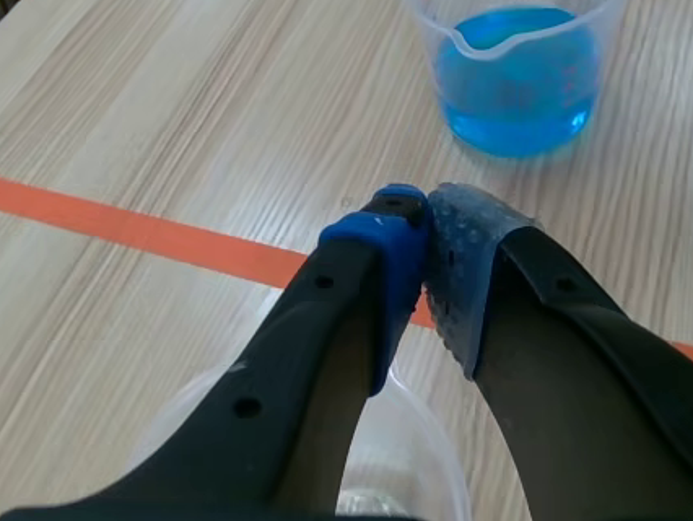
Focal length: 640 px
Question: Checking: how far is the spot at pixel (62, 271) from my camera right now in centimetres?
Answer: The distance from the camera to the spot at pixel (62, 271) is 33.0 centimeters.

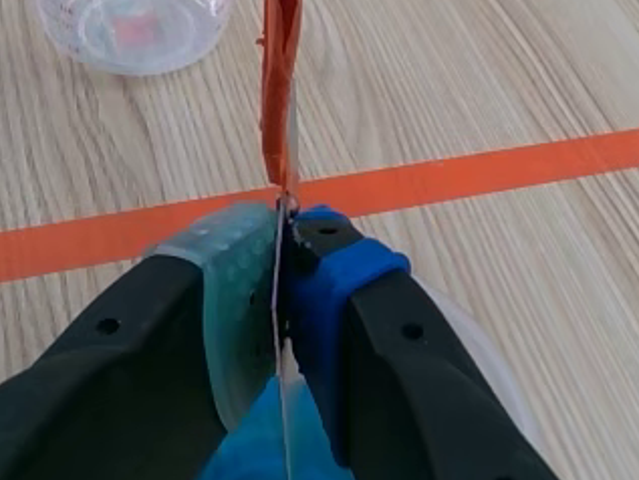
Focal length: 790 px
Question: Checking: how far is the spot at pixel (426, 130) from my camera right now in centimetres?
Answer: The distance from the camera to the spot at pixel (426, 130) is 32.4 centimeters.

